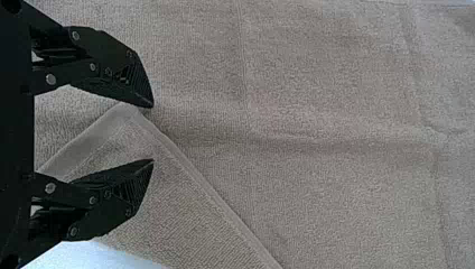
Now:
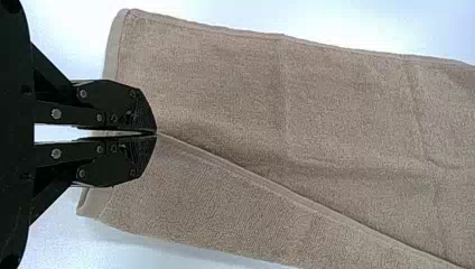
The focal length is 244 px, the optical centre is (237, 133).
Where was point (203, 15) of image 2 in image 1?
out of view
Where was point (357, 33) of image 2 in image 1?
out of view
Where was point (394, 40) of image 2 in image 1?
out of view
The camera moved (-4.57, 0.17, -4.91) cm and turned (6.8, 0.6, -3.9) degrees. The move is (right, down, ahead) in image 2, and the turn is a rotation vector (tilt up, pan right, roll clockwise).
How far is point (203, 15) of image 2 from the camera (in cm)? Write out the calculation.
Match in image 1: out of view, so can't triangulate
Estimated depth ~ 29.4 cm
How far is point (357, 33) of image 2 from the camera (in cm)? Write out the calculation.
Match in image 1: out of view, so can't triangulate
Estimated depth ~ 33.7 cm
